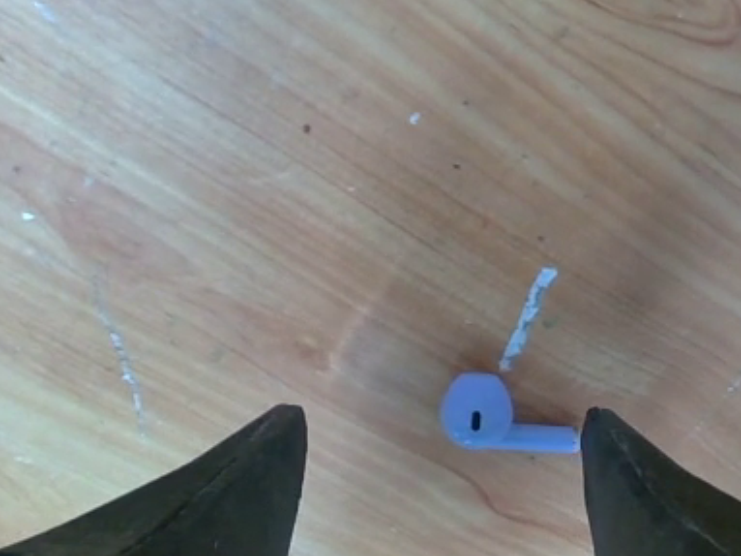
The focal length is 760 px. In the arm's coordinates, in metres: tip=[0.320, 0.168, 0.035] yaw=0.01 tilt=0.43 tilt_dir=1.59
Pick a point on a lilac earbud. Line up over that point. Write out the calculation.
Lilac earbud: at (476, 409)
Spot straight below the gripper: (445, 377)
Offset right in the image ≈ 0.007 m
Offset up in the image ≈ -0.006 m
Image right, in the arm's axes = (cos(yaw), sin(yaw)) = (cos(0.01), sin(0.01)) = (1.000, 0.010)
Image up, in the arm's axes = (-sin(yaw), cos(yaw)) = (-0.010, 1.000)
Move = offset right · image right + offset up · image up = 0.007 · (1.000, 0.010) + (-0.006) · (-0.010, 1.000) = (0.007, -0.006) m
Target = tip + move = (0.320, 0.168) + (0.007, -0.006) = (0.327, 0.162) m
Length of the move = √(0.007² + (-0.006)²) = 0.009 m
Lined up before moving (within 0.02 m)? 0.009 < 0.02, so yes
